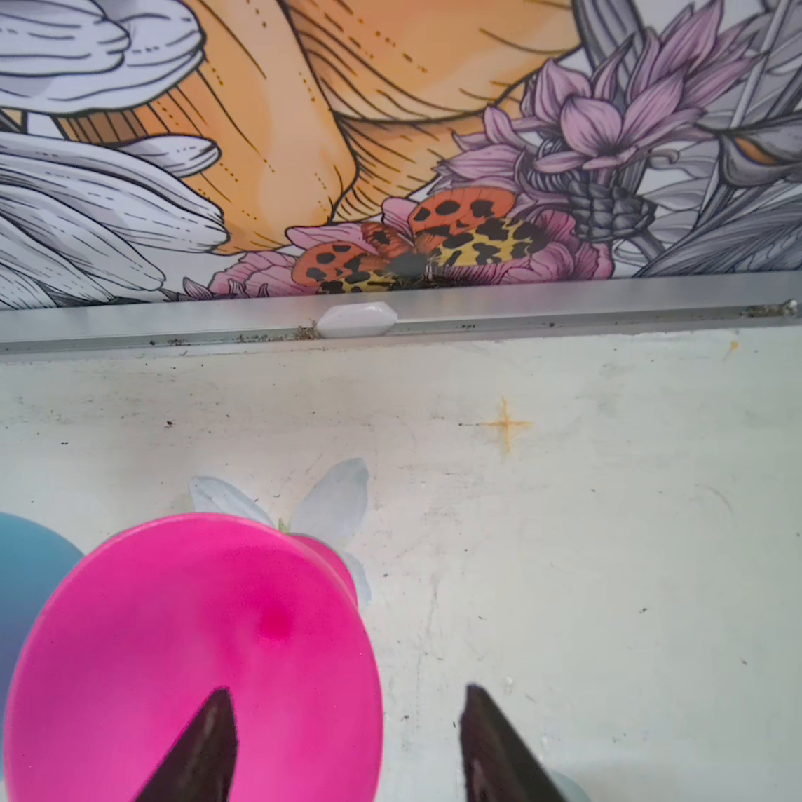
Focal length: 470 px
Input: Compute the lateral displacement of the flower charm @ (329, 512) from the center of the fingertips. [inches]
Output: Left 0.3 inches
Input: how much further forward from the fingertips to the flower charm @ (329, 512)
[inches]
Output: Roughly 6.6 inches
